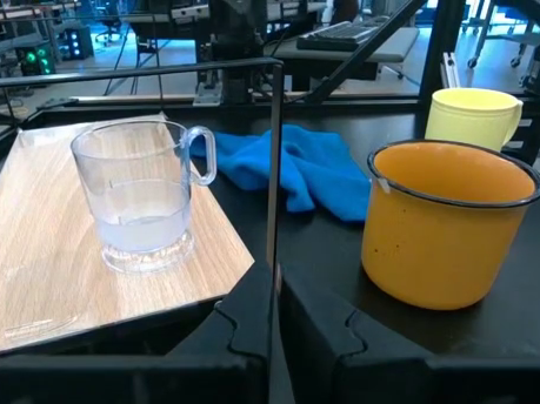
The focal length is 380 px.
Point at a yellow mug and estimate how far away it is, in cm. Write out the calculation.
Position in the image: (472, 115)
Edges: (429, 109), (519, 124)
Size in pixels = √((519 - 429)² + (124 - 109)²) = 91 px
Actual size ≈ 10.2 cm
Distance from the camera = focal length × actual size / size in pixels = 380 × 10.2 / 91 = 42.6 cm
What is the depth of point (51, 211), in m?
0.345
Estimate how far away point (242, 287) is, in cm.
8.7
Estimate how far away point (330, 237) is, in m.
0.372
